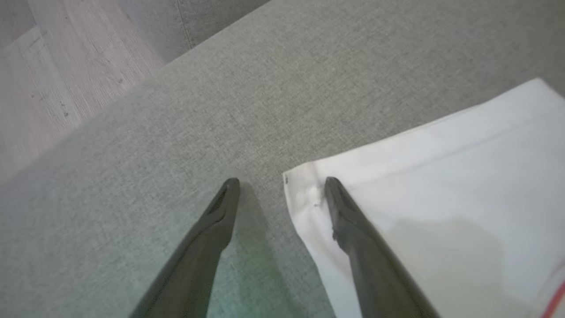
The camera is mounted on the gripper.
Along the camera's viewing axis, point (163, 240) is 9.5 centimeters out.
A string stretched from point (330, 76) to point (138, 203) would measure 11.2 centimeters.
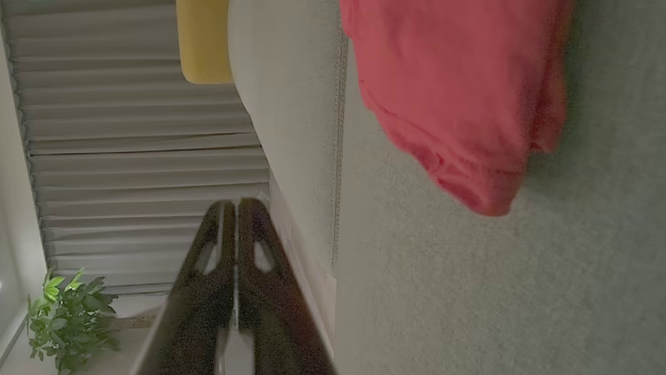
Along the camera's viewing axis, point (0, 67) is 309.2 centimeters out.
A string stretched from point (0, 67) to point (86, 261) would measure 180.7 centimeters.
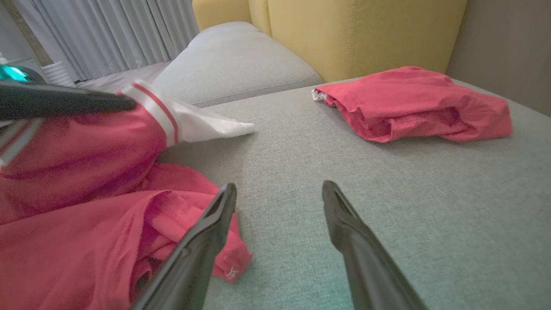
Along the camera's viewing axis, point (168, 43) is 303.3 centimeters out.
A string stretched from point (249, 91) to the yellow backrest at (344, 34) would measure 26.0 centimeters.
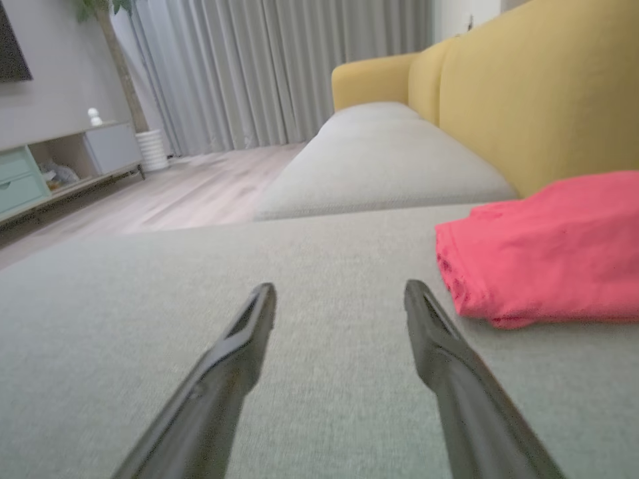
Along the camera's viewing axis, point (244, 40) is 344.9 centimeters out.
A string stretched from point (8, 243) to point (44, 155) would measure 85.3 centimeters.
